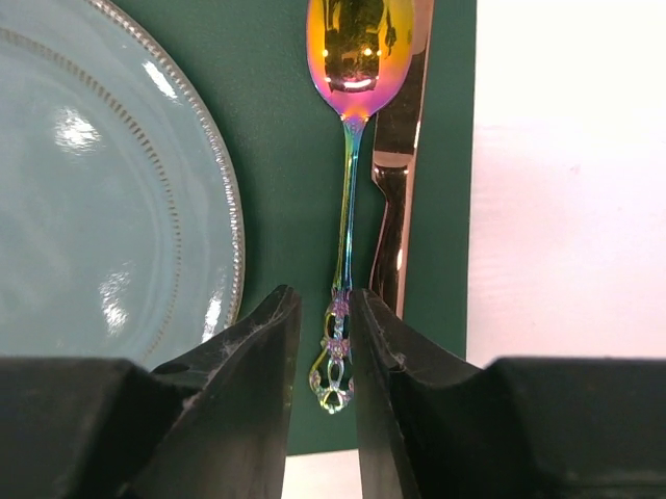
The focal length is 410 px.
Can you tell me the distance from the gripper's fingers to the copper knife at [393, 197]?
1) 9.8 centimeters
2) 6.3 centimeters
2
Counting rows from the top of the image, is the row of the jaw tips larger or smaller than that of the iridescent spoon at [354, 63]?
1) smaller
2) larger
2
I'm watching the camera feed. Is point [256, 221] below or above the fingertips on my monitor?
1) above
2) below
1
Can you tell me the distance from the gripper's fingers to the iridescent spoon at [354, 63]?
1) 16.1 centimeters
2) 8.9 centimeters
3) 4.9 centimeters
2
